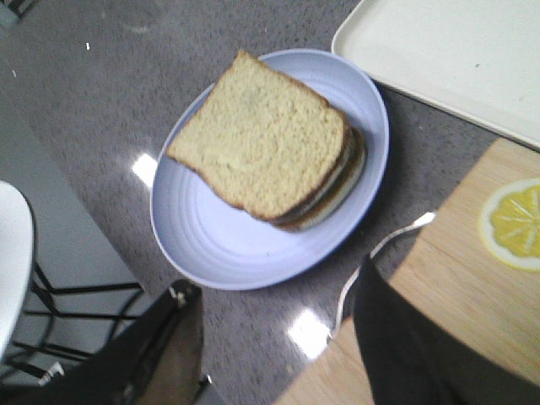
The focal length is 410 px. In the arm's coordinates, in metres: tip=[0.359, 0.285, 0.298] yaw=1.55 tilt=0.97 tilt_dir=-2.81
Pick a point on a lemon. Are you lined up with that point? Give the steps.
Lemon: pixel (509, 221)
Going straight down, the gripper lands at: (414, 376)
Gap right in the image ≈ 0.073 m
Gap up in the image ≈ 0.077 m
Image right, in the arm's axes = (cos(yaw), sin(yaw)) = (cos(1.55), sin(1.55)) = (0.021, 1.000)
Image up, in the arm's axes = (-sin(yaw), cos(yaw)) = (-1.000, 0.021)
Move = gap right × image right + gap up × image up = 0.073 × (0.021, 1.000) + 0.077 × (-1.000, 0.021) = (-0.075, 0.075) m
New position = tip + move = (0.359, 0.285) + (-0.075, 0.075) = (0.284, 0.360) m
Length of the move = √((-0.075)² + 0.075²) = 0.106 m
Lined up (within 0.02 m)? 0.106 ≥ 0.02, so no
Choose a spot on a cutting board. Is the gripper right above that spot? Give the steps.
Cutting board: pixel (484, 301)
Going straight down, the gripper lands at: (414, 376)
Gap right in the image ≈ 0.048 m
Gap up in the image ≈ 0.035 m
Image right, in the arm's axes = (cos(yaw), sin(yaw)) = (cos(1.55), sin(1.55)) = (0.021, 1.000)
Image up, in the arm's axes = (-sin(yaw), cos(yaw)) = (-1.000, 0.021)
Move = gap right × image right + gap up × image up = 0.048 × (0.021, 1.000) + 0.035 × (-1.000, 0.021) = (-0.034, 0.049) m
New position = tip + move = (0.359, 0.285) + (-0.034, 0.049) = (0.325, 0.334) m
Length of the move = √((-0.034)² + 0.049²) = 0.060 m
Lined up (within 0.02 m)? 0.060 ≥ 0.02, so no
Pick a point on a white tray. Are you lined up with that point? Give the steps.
White tray: pixel (464, 56)
Going straight down, the gripper lands at: (414, 376)
Gap right in the image ≈ 0.082 m
Gap up in the image ≈ 0.217 m
Image right, in the arm's axes = (cos(yaw), sin(yaw)) = (cos(1.55), sin(1.55)) = (0.021, 1.000)
Image up, in the arm's axes = (-sin(yaw), cos(yaw)) = (-1.000, 0.021)
Move = gap right × image right + gap up × image up = 0.082 × (0.021, 1.000) + 0.217 × (-1.000, 0.021) = (-0.215, 0.087) m
New position = tip + move = (0.359, 0.285) + (-0.215, 0.087) = (0.144, 0.372) m
Length of the move = √((-0.215)² + 0.087²) = 0.232 m
Lined up (within 0.02 m)? 0.232 ≥ 0.02, so no
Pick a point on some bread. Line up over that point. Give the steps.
Bread: pixel (267, 143)
Going straight down, the gripper lands at: (414, 376)
Gap right in the image ≈ -0.064 m
Gap up in the image ≈ 0.159 m
Image right, in the arm's axes = (cos(yaw), sin(yaw)) = (cos(1.55), sin(1.55)) = (0.021, 1.000)
Image up, in the arm's axes = (-sin(yaw), cos(yaw)) = (-1.000, 0.021)
Move = gap right × image right + gap up × image up = -0.064 × (0.021, 1.000) + 0.159 × (-1.000, 0.021) = (-0.160, -0.061) m
New position = tip + move = (0.359, 0.285) + (-0.160, -0.061) = (0.199, 0.224) m
Length of the move = √((-0.160)² + (-0.061)²) = 0.171 m
Lined up before moving (within 0.02 m)? 0.171 ≥ 0.02, so no
